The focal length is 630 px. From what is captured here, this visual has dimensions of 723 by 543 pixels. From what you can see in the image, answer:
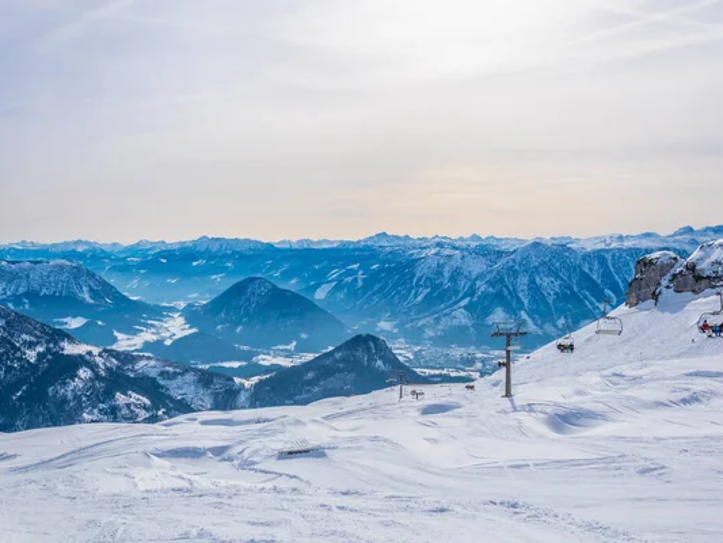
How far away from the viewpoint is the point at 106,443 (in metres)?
57.2

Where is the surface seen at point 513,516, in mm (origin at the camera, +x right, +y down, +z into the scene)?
(6931, 11176, 28472)

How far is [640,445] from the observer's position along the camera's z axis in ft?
130

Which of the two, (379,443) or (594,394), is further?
(594,394)

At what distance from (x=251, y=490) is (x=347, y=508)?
7357 mm

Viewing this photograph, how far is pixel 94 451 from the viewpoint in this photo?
54.5 metres

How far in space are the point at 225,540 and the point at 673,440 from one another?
29.8m

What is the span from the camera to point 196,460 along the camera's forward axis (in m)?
47.4

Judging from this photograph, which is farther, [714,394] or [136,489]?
[714,394]

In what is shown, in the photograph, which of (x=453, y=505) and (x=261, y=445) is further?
(x=261, y=445)

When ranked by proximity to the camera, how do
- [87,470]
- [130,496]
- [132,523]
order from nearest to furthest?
[132,523] → [130,496] → [87,470]

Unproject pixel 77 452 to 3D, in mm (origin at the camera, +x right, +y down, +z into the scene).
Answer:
(-24820, 15900, 55783)

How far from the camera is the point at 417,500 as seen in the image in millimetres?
31959

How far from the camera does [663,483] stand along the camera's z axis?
3145 cm

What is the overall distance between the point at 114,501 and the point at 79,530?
4.75 meters

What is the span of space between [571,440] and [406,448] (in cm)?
1172

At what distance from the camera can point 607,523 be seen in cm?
2638

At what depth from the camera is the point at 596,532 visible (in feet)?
83.5

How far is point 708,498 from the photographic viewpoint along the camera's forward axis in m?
28.4

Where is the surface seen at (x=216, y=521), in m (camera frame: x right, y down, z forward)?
(-6.70, 11.59, 29.25)

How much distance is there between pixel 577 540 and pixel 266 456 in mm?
25722

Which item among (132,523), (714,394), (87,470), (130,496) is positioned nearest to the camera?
(132,523)

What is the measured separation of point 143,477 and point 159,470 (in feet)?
7.09
